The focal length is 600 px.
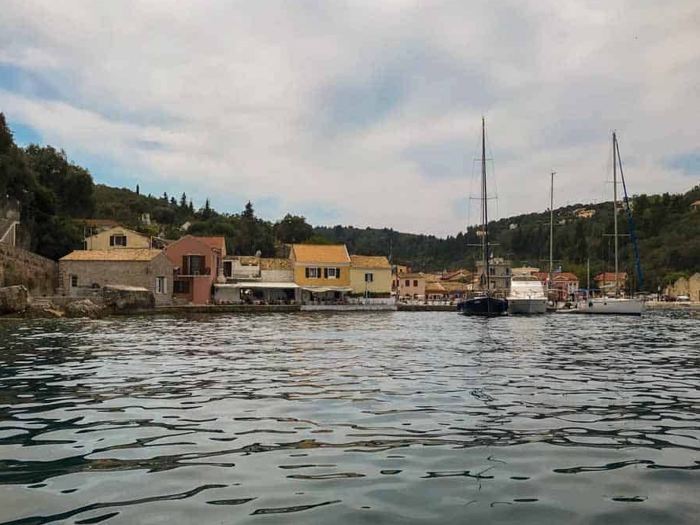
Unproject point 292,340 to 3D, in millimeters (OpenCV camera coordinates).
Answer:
(-2379, 3230, 24957)

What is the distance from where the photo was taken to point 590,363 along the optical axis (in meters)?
17.2

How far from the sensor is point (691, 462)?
6867mm

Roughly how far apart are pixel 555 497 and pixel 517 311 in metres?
55.4

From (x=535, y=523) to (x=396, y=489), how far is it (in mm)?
1362

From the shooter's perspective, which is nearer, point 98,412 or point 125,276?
point 98,412

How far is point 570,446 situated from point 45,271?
54493mm

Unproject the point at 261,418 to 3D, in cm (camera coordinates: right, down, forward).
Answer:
(-136, 239, 924)

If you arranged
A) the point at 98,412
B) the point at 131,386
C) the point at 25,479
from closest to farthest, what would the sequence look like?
the point at 25,479
the point at 98,412
the point at 131,386

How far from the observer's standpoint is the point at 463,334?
98.4 feet

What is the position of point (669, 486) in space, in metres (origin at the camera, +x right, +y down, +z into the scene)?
(3.19, 2.23, 6.01)

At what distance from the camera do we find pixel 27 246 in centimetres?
5925

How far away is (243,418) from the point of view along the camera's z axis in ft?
30.3

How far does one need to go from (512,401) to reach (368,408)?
2727 mm

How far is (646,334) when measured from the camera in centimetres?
3108

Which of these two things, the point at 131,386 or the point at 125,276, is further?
the point at 125,276

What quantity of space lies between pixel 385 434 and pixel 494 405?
299cm

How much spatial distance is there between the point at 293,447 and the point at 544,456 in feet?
9.87

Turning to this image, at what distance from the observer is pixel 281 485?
19.6 feet

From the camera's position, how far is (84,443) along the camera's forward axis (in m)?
7.62

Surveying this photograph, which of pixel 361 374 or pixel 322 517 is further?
pixel 361 374

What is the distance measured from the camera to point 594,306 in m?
61.5

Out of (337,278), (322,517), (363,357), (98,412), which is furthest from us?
(337,278)
